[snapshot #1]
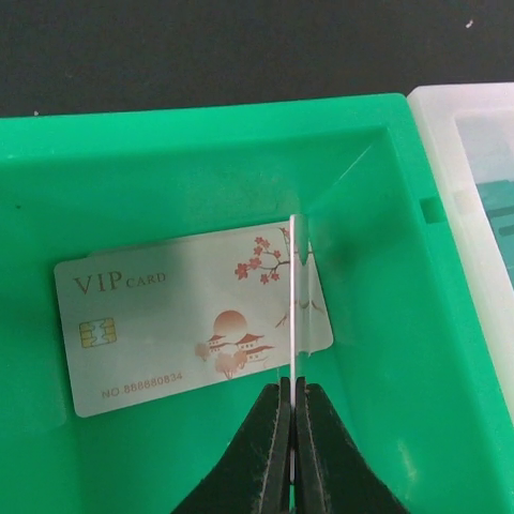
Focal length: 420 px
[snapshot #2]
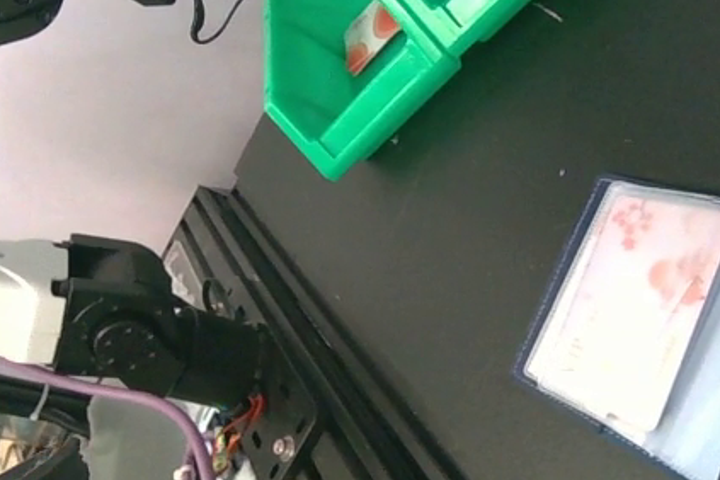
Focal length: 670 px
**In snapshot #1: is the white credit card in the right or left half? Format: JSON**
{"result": "left"}

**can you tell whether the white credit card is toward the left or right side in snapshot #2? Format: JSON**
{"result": "right"}

